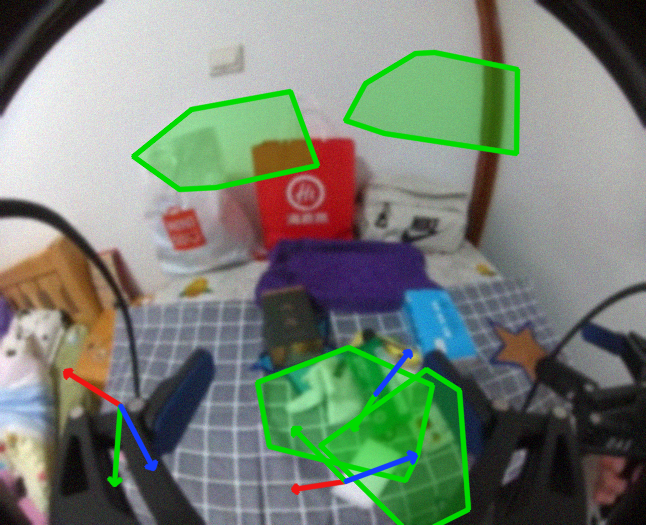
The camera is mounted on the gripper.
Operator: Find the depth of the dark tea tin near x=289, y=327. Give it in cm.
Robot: 35.4
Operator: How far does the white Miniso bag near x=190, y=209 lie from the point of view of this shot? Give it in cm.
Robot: 43.8
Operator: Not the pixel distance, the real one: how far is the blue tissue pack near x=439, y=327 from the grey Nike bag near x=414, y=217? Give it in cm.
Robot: 33.7
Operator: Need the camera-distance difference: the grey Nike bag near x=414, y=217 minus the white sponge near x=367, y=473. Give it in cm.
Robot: 37.2
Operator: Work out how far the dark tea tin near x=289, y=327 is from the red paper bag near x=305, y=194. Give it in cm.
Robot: 32.7
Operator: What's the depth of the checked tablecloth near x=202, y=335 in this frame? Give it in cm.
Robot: 40.5
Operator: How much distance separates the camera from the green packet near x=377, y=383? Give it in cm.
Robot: 29.9
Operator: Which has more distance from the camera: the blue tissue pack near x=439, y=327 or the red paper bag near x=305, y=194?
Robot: red paper bag
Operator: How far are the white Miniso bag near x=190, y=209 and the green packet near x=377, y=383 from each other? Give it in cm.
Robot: 45.8
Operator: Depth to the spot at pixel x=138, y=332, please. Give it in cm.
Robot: 39.7
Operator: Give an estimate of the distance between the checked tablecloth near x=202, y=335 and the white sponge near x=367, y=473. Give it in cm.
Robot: 34.7
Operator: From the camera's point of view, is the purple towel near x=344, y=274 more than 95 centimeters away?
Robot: No
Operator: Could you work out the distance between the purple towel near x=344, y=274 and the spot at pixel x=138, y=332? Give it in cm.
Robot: 46.2
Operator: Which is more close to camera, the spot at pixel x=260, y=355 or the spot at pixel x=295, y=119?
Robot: spot at pixel x=260, y=355
